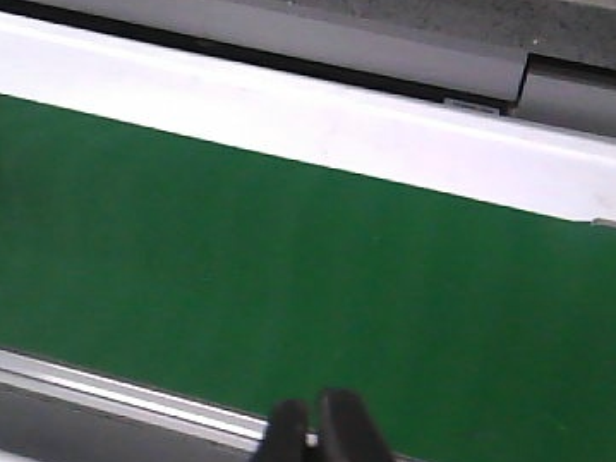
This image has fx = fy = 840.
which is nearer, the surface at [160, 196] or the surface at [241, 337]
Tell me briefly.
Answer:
Pretty sure it's the surface at [241, 337].
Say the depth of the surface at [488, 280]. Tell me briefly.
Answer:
Depth: 0.357 m.
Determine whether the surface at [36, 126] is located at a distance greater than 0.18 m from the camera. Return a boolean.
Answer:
true
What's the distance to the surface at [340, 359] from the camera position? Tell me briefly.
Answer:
0.321 m from the camera.
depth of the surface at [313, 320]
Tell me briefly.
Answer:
0.335 m, roughly.
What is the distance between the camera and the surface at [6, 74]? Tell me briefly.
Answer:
The surface at [6, 74] sits about 0.575 m away.
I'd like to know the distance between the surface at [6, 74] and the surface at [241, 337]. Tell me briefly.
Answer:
approx 0.340 m
